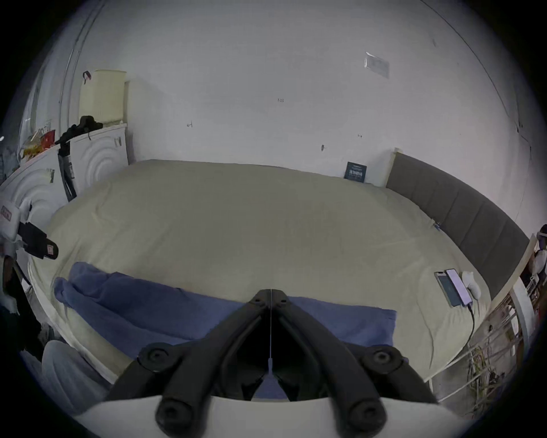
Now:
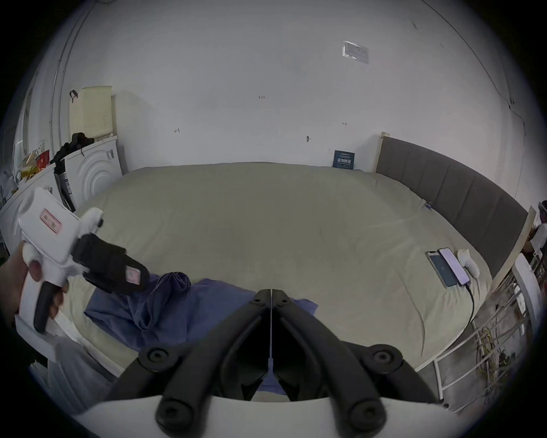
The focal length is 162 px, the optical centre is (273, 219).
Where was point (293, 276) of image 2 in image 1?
[318, 292]
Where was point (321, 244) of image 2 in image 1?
[342, 259]
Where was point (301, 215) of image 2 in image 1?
[320, 227]
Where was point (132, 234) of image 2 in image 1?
[137, 231]
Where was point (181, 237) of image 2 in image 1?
[194, 240]
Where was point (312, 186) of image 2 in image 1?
[328, 197]
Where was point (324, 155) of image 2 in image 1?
[337, 166]
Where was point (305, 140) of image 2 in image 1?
[319, 149]
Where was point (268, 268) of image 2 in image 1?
[292, 283]
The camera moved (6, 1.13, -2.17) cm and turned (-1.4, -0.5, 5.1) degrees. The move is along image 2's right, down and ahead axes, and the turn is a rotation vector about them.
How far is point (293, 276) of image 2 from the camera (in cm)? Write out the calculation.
Same point in image 1: (318, 292)
Lens distortion: too large to triangulate
Estimated depth ≈ 31.0 cm
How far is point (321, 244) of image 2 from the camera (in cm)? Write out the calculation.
Same point in image 1: (342, 259)
Lens distortion: too large to triangulate
Estimated depth ≈ 38.8 cm
